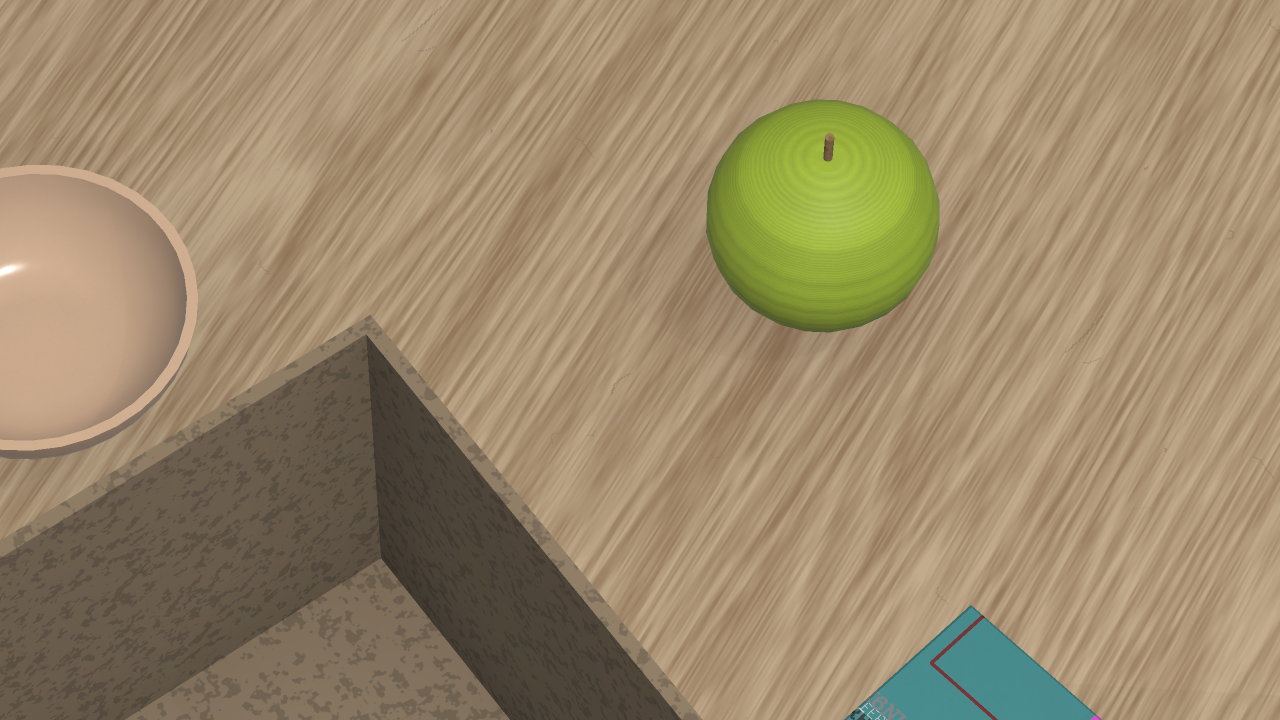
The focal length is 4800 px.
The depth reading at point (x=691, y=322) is 4.3ft.
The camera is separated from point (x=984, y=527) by 4.2ft.
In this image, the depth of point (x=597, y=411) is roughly 4.3ft.
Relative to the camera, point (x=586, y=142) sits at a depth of 4.4ft.
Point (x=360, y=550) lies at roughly 4.2ft from the camera.
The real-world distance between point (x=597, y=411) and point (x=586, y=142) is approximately 0.3ft.
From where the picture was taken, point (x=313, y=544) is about 4.1ft away.
